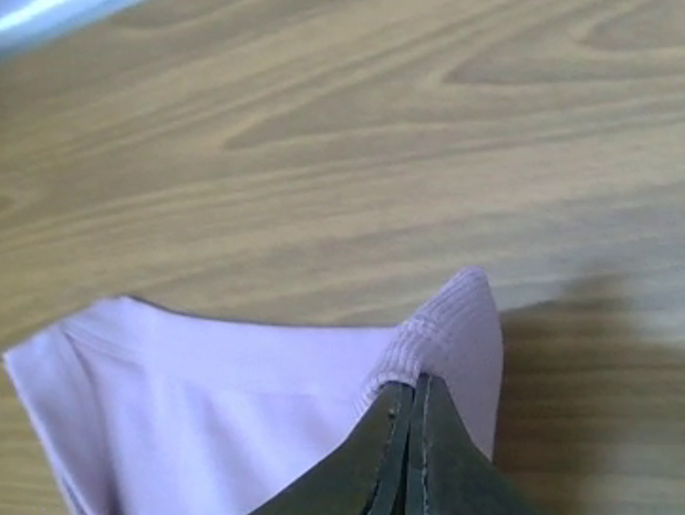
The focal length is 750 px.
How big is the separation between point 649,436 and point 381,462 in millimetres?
117

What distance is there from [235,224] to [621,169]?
0.147 m

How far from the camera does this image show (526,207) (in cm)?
21.3

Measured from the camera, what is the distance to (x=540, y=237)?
0.209m

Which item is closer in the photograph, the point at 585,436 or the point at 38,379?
the point at 585,436

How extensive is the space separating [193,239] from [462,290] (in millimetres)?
155

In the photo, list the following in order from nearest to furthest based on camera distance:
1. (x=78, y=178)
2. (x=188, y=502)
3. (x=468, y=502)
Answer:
(x=468, y=502)
(x=188, y=502)
(x=78, y=178)

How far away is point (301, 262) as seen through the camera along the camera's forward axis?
0.871 feet

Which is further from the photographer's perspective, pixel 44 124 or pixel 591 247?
pixel 44 124

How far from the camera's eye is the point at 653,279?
0.617ft

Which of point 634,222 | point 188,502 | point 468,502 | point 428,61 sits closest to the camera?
point 468,502

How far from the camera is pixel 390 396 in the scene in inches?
5.10

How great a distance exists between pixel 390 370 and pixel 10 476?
28.4 cm

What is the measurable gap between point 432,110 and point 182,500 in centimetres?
17.5

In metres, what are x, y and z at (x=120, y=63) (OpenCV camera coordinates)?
(-0.094, -0.083, 0.339)

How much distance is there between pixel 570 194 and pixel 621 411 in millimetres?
62

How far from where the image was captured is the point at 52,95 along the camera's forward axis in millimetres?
371

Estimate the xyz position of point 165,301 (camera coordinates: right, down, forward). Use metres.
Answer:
(-0.070, 0.018, 0.310)

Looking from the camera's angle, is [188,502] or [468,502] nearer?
[468,502]

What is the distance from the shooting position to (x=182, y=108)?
0.311m

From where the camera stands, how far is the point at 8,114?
1.292ft

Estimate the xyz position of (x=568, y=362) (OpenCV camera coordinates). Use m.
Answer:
(0.063, 0.029, 0.201)

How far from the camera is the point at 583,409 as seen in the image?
197 mm
